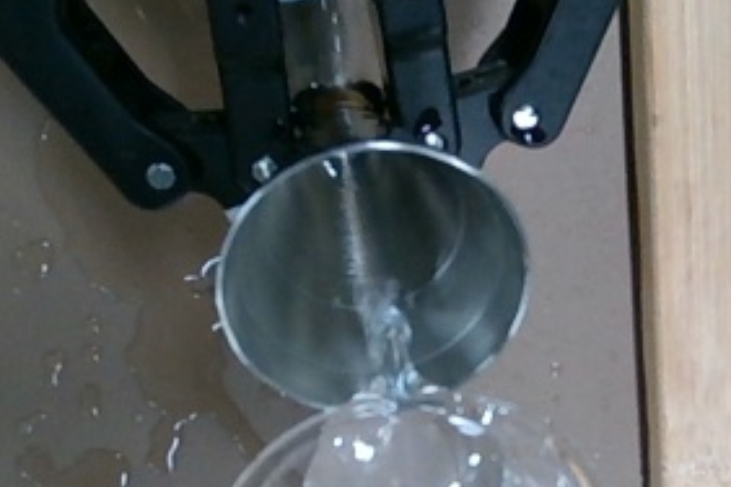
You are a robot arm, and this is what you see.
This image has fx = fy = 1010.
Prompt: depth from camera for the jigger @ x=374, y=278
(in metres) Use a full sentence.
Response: The jigger @ x=374, y=278 is at a depth of 0.155 m.

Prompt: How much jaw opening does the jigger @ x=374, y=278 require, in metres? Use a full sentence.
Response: The breadth of the jigger @ x=374, y=278 is about 0.045 m.

